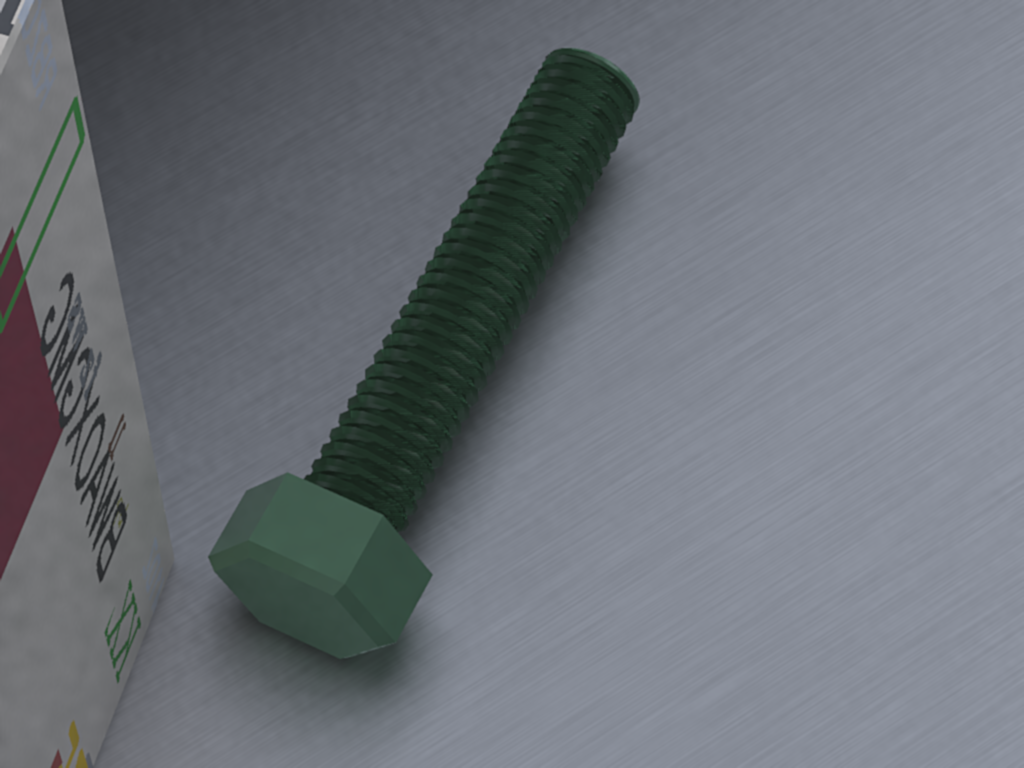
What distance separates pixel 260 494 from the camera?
0.59 metres

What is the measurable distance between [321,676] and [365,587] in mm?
29

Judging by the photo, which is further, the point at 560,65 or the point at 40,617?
the point at 560,65

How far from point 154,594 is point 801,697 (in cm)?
11.3

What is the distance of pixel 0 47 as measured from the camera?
17.34 inches

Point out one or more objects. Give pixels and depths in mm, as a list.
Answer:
- bolt (425, 378): 605 mm

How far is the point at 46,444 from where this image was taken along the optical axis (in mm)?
510

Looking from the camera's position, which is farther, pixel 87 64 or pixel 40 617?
pixel 87 64

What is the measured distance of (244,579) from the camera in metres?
0.59

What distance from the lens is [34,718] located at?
0.55m

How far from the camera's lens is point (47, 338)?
49.4 centimetres

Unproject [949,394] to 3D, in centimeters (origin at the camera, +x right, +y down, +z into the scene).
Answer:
(7.9, 0.2, 63.0)

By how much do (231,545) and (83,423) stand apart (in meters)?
0.07

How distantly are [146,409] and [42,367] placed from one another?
133 millimetres

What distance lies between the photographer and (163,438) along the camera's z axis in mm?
626

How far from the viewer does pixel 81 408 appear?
523 mm

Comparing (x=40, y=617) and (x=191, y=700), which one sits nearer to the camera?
(x=40, y=617)

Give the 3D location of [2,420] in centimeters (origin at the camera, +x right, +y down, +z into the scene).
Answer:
(-7.0, 0.5, 48.4)
